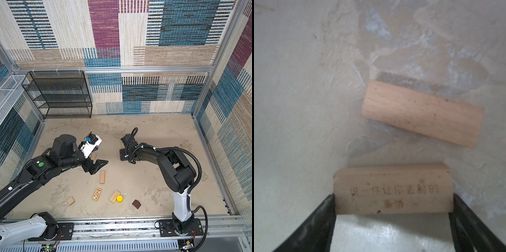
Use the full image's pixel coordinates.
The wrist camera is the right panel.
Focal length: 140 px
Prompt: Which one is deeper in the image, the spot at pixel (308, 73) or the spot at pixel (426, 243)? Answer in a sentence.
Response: It's the spot at pixel (308, 73).

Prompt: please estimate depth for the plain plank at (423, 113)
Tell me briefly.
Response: About 0.088m from the camera.

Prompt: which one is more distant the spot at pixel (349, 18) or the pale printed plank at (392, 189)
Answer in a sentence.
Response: The spot at pixel (349, 18) lies farther out.

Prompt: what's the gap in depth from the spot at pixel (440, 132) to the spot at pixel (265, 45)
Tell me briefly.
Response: 0.048m, approximately.

